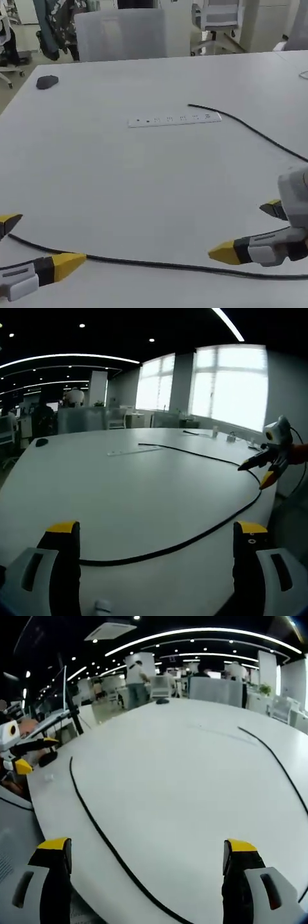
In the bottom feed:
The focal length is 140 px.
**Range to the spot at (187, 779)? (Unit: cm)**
28

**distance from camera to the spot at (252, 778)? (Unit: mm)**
253

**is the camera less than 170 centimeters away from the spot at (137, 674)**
No.

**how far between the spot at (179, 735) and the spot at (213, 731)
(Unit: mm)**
133

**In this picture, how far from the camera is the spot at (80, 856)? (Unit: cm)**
16

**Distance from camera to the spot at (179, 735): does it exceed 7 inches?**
Yes.

